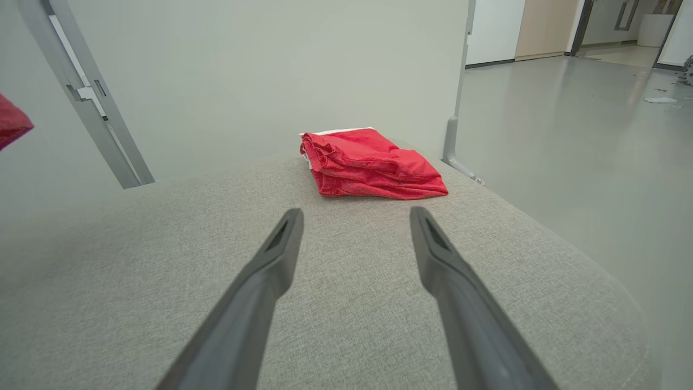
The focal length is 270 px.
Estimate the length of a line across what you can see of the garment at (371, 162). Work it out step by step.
Physical size ~ 15.5 cm
Endpoints: (309, 160), (430, 165)
Size in the image = sqrt((430 - 309)**2 + (165 - 160)**2) = 121 px
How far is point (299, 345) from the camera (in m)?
0.19
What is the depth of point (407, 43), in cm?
76.0
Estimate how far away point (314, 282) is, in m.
0.23
